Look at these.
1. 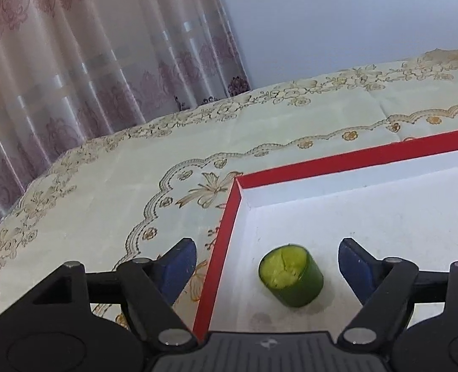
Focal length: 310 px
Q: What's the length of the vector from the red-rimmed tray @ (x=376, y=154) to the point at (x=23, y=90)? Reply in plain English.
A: Straight-line distance, the red-rimmed tray @ (x=376, y=154) to the point at (x=23, y=90): 87.5 centimeters.
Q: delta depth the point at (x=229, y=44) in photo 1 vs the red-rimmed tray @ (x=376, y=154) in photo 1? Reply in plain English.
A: Along the optical axis, the point at (x=229, y=44) in photo 1 is offset behind the red-rimmed tray @ (x=376, y=154) in photo 1 by 98.1 centimeters.
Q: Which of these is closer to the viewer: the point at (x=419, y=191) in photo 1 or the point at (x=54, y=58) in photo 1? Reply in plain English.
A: The point at (x=419, y=191) in photo 1 and the point at (x=54, y=58) in photo 1 differ in depth, and the closer of them is the point at (x=419, y=191) in photo 1.
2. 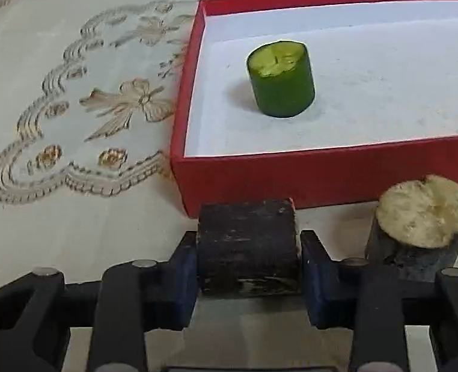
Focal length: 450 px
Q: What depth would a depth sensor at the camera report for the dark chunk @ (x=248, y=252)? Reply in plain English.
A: The z-distance from the camera to the dark chunk @ (x=248, y=252) is 13.4 centimeters.
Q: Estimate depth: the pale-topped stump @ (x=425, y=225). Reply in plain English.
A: The camera sees the pale-topped stump @ (x=425, y=225) at a depth of 13.7 centimeters.
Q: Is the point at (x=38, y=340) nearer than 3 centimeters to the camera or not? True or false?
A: false
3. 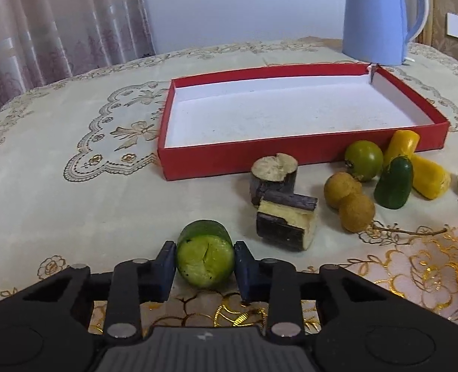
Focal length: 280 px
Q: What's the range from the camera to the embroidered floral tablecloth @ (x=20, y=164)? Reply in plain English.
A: The distance from the camera to the embroidered floral tablecloth @ (x=20, y=164) comes out to 30.2 centimeters.
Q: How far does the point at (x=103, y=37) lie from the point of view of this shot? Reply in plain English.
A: From the viewpoint of this photo, the point at (x=103, y=37) is 102.3 centimeters away.
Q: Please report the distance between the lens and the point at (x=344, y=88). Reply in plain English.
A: The point at (x=344, y=88) is at a depth of 37.4 centimeters.
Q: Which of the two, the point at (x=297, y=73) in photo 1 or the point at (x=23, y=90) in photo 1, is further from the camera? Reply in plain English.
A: Of the point at (x=297, y=73) in photo 1 and the point at (x=23, y=90) in photo 1, the more remote from the camera is the point at (x=297, y=73) in photo 1.
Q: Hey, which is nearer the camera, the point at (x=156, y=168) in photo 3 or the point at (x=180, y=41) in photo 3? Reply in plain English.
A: The nearer to the camera, of the point at (x=156, y=168) in photo 3 and the point at (x=180, y=41) in photo 3, is the point at (x=156, y=168) in photo 3.
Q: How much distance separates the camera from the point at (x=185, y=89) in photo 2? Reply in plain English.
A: From the lens, the point at (x=185, y=89) in photo 2 is about 21.8 centimeters away.
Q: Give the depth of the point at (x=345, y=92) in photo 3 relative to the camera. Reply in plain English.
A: Relative to the camera, the point at (x=345, y=92) in photo 3 sits at a depth of 36.4 centimeters.
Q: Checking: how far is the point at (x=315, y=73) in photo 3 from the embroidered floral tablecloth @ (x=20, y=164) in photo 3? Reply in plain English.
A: The actual distance between the point at (x=315, y=73) in photo 3 and the embroidered floral tablecloth @ (x=20, y=164) in photo 3 is close to 43.7 centimeters.
